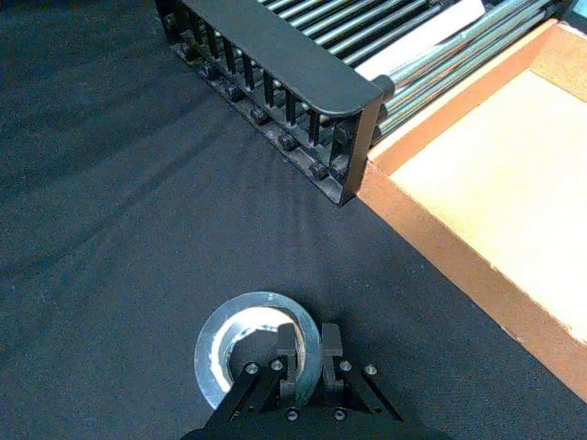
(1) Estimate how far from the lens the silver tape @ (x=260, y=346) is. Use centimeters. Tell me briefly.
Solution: I'd estimate 18.8 centimetres.
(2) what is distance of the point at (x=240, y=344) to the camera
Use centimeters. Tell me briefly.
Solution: Somewhere near 18.8 centimetres.
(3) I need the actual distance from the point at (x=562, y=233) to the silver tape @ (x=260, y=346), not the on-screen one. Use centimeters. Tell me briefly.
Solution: 19.4 centimetres or so.
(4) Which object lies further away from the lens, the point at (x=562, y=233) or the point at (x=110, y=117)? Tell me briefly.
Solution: The point at (x=110, y=117) is more distant.
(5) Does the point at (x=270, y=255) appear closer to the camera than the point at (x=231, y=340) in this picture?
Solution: Nope.
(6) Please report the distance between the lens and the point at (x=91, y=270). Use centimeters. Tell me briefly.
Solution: About 21.3 centimetres from the camera.
